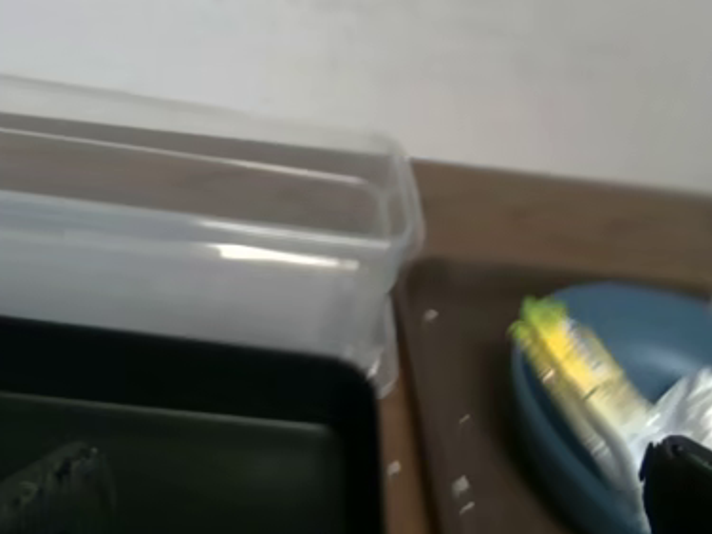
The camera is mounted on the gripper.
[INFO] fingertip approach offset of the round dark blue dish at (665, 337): 0.256 m
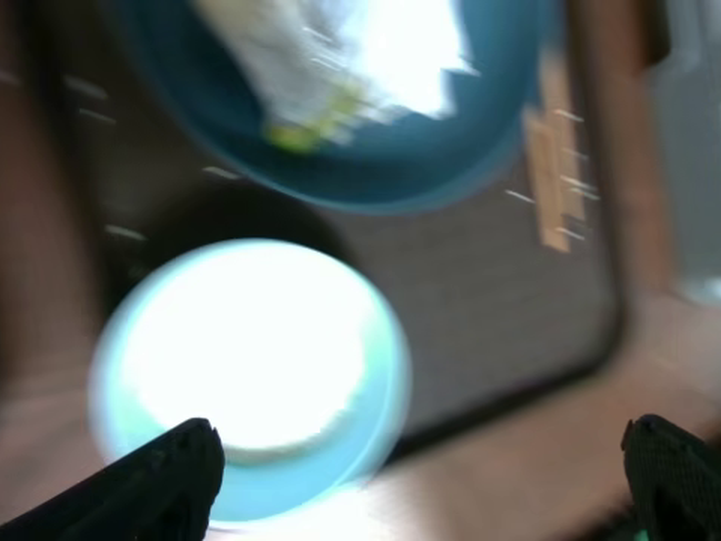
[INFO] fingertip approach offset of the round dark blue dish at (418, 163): 0.179 m
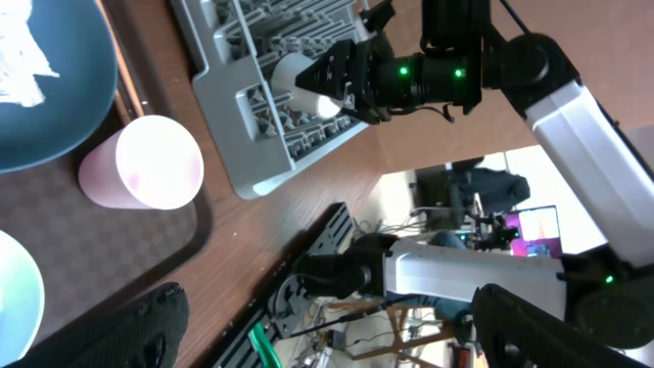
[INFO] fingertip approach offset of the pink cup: 0.166 m
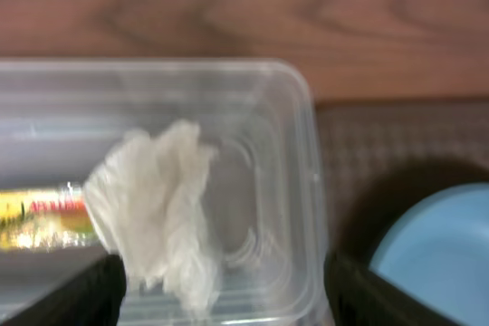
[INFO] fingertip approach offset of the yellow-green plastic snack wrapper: 0.101 m
